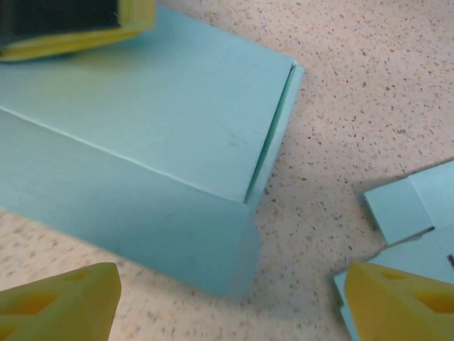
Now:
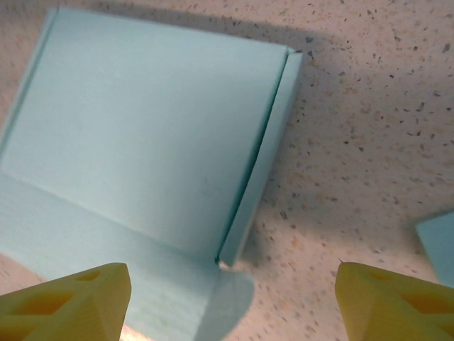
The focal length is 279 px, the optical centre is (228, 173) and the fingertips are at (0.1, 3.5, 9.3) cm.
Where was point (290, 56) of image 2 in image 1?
[296, 67]
